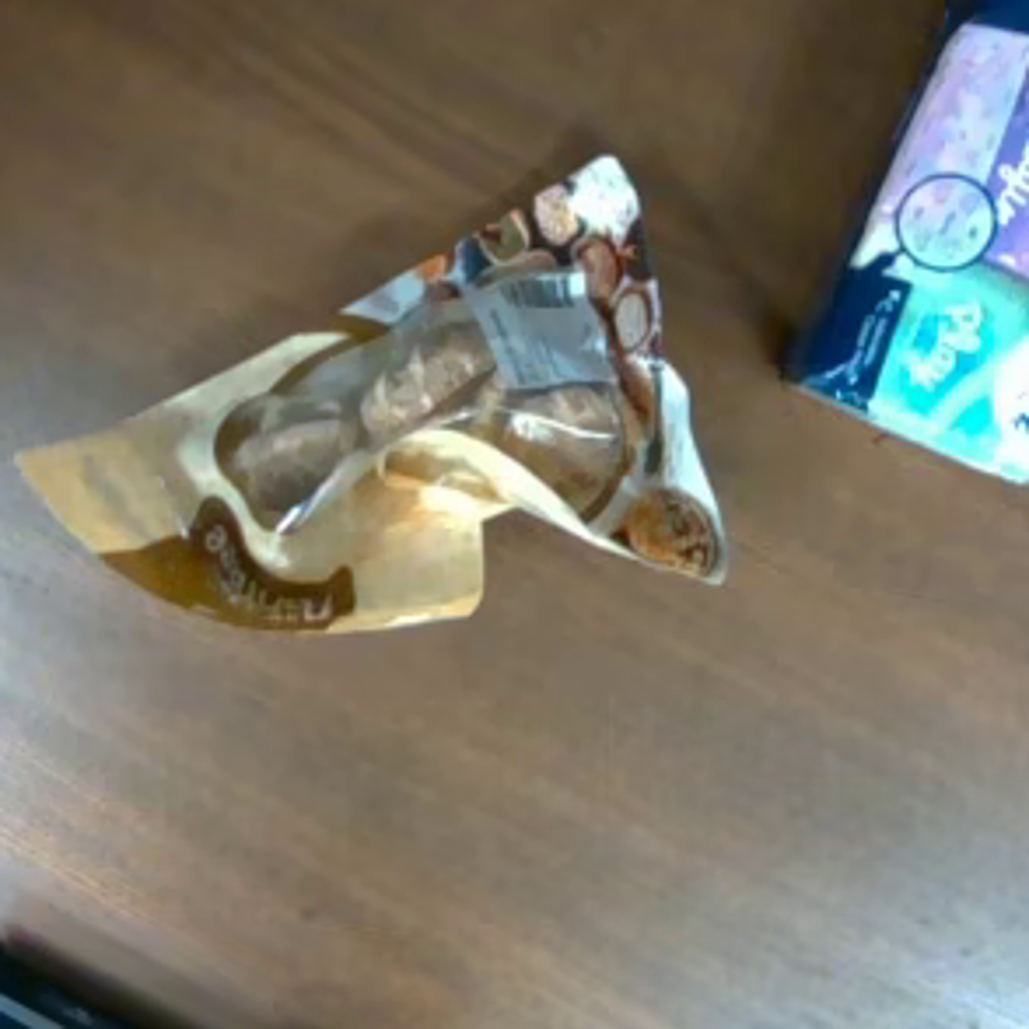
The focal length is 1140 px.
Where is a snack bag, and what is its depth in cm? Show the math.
Location: (292, 498)
Edges: (191, 608), (668, 364)
Span in the image = √((668 - 191)² + (608 - 364)²) = 536 px
True span ≈ 16.2 cm
Depth = focal length × true span / span in the image = 1140 × 16.2 / 536 = 34.5 cm
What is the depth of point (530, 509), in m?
0.353
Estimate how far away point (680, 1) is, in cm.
37.1
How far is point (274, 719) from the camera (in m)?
0.404
